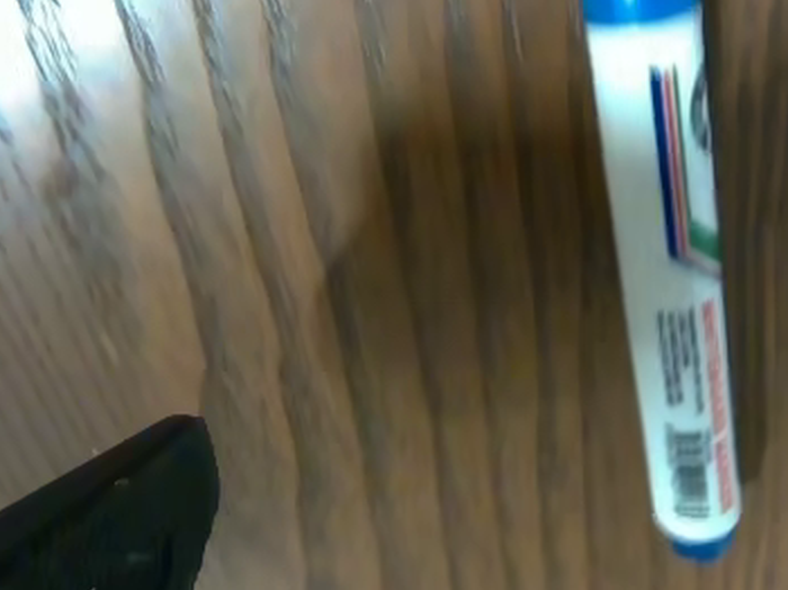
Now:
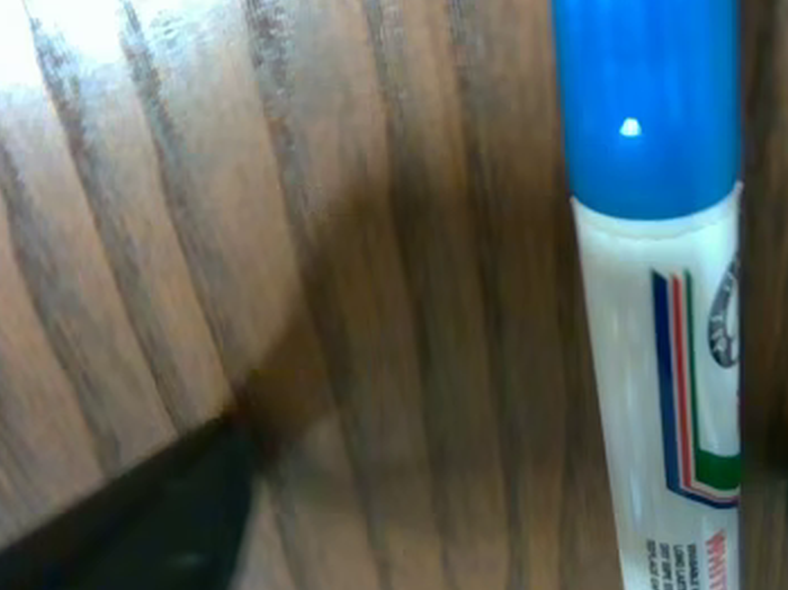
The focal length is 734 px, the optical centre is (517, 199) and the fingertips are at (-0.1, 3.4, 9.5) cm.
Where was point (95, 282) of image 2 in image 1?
[210, 153]
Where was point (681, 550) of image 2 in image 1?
[683, 316]
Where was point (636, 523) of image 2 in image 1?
[646, 296]
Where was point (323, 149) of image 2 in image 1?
[395, 22]
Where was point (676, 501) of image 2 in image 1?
[676, 270]
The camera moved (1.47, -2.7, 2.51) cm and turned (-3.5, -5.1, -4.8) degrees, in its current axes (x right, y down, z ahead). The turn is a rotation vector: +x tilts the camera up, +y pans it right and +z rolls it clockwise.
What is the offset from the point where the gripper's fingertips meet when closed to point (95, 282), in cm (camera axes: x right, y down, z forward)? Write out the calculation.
Same point in image 1: (210, 153)
Lens distortion: small
Corrected for the turn = (210, 153) rotated by (3.5, 5.1, 4.8) degrees = (289, 88)
Shift in x = 289 − 95 = 194 px
Pixels from centre = 289 − 517 = -228 px
Depth = (focal length × move right − pixels from centre × move ahead) / shift = (734 × 1.47 − (-228) × 2.51) / 194 = (1078.98 − (-572.28)) / 194 = 1651.26 / 194 = 8.5 cm
Right of the camera = (x − centre x) × depth / focal length = (95 − 517) × 8.5 / 734 = -4.9 cm
Down from the camera = (y − centre y) × depth / focal length = (282 − 199) × 8.5 / 734 = 1.0 cm
From the fingertips = (right, down, depth) − fingertips = (-4.9, 1.0, 8.5) − (-0.1, 3.4, 9.5) = (-4.8, -2.4, -1.0) cm
Would the fingertips close on that exact spot? no
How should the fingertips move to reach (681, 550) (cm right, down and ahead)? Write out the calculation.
Same point in image 1: (683, 316)
Lens distortion: small
Corrected for the turn = (683, 316) rotated by (3.5, 5.1, 4.8) degrees = (743, 289)
Shift in y = 289 − 550 = -261 px
Pixels from centre = 289 − 199 = 90 px
Depth = (focal length × move down − pixels from centre × move ahead) / shift = (734 × (-2.7) − 90 × 2.51) / (-261) = (-1981.8 − 225.9) / (-261) = -2207.7 / (-261) = 8.5 cm
Right of the camera = (x − centre x) × depth / focal length = (681 − 517) × 8.5 / 734 = 1.9 cm
Down from the camera = (y − centre y) × depth / focal length = (550 − 199) × 8.5 / 734 = 4.1 cm
From the fingertips = (right, down, depth) − fingertips = (1.9, 4.1, 8.5) − (-0.1, 3.4, 9.5) = (2.0, 0.7, -1.0) cm
Would the fingertips close on that exact spot? maybe
